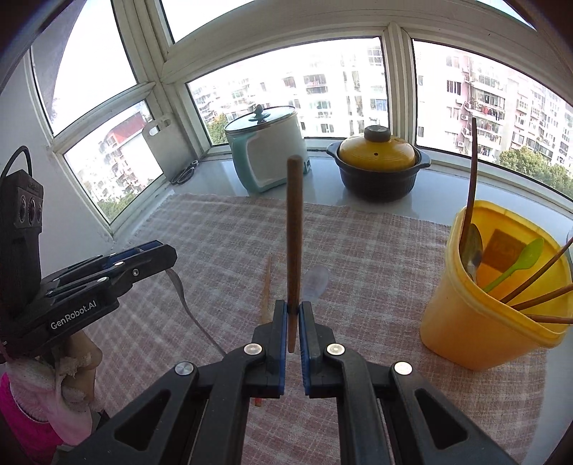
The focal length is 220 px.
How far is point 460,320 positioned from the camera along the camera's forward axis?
0.411 feet

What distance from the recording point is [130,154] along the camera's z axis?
55.3 centimetres

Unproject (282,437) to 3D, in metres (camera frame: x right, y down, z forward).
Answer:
(-0.007, 0.202, 0.172)

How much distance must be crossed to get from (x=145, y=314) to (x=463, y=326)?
444mm

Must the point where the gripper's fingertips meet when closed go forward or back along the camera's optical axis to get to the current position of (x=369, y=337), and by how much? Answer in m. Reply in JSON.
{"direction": "forward", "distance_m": 0.101}

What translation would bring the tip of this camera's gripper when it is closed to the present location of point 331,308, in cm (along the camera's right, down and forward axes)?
(5.2, 3.9, 13.7)

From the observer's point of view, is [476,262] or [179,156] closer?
[476,262]

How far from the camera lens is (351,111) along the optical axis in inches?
18.31

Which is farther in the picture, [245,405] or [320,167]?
[320,167]

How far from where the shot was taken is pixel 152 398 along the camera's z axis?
0.152ft

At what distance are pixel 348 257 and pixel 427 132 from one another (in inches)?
15.87

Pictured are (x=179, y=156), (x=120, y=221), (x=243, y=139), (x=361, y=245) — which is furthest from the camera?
(x=179, y=156)

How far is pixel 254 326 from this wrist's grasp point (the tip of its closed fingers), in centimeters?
16.5

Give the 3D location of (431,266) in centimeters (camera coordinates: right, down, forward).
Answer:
(20.2, 2.5, 26.6)

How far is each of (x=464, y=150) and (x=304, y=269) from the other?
506 mm

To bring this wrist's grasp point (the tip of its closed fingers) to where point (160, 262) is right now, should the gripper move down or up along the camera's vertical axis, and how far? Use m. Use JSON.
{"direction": "up", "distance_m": 0.027}

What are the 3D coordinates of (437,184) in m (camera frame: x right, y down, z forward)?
(0.318, -0.138, 0.379)

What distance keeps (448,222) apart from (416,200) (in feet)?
0.251

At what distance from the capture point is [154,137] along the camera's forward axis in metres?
0.568

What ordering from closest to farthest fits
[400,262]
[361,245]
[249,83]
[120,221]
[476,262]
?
[476,262]
[400,262]
[361,245]
[249,83]
[120,221]

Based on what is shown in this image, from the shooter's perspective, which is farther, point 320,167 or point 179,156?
point 179,156

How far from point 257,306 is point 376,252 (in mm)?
187

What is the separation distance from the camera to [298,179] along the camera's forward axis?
0.082 m

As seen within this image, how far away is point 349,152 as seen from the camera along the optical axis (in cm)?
35.0

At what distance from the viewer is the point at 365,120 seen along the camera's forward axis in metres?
0.467

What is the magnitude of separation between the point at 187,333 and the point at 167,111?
0.731m

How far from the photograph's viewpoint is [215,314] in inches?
11.73
